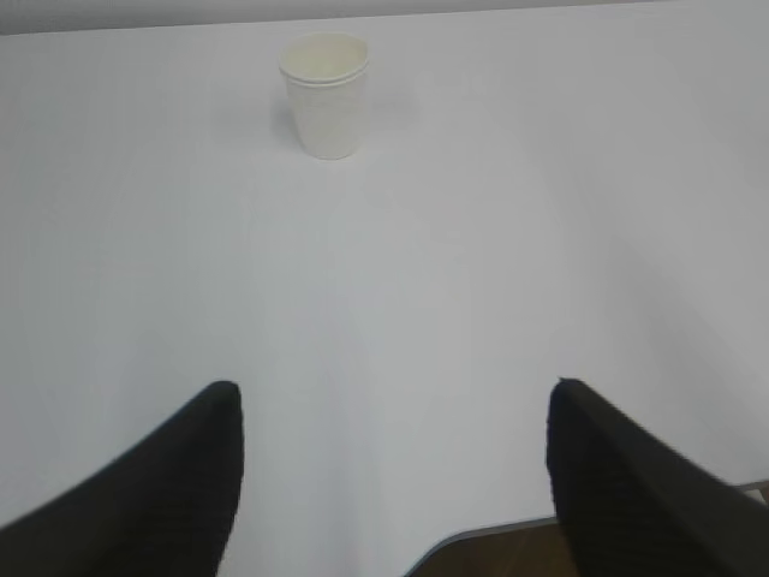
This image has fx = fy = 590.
est. length of the paper cup at (326, 95): 103 millimetres
estimated width of the paper cup at (326, 95): 61 millimetres
camera-to-paper cup at (326, 95) distance: 466 millimetres
